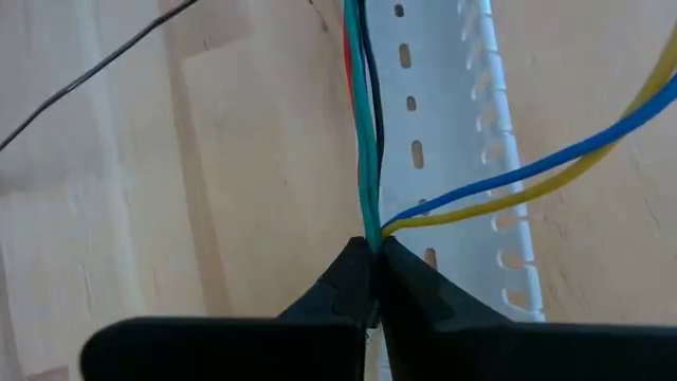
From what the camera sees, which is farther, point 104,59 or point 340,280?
point 104,59

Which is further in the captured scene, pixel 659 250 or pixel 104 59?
pixel 104 59

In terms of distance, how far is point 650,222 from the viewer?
141mm

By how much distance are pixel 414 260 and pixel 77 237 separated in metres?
0.165

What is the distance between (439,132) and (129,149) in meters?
0.147

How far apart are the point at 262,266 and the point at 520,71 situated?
14.4 centimetres

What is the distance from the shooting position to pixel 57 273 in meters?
0.162

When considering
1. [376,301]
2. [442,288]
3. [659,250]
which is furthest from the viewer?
[659,250]

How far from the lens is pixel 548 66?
0.493 ft

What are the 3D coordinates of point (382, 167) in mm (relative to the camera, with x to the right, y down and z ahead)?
(18, -12, 153)

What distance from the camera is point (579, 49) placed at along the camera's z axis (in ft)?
0.492

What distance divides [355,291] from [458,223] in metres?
0.092

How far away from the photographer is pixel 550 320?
140 mm

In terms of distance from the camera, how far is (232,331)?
35mm

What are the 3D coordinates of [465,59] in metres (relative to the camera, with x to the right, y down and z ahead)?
(0.056, -0.061, 0.154)

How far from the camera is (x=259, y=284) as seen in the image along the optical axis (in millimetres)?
153

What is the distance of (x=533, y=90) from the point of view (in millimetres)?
150
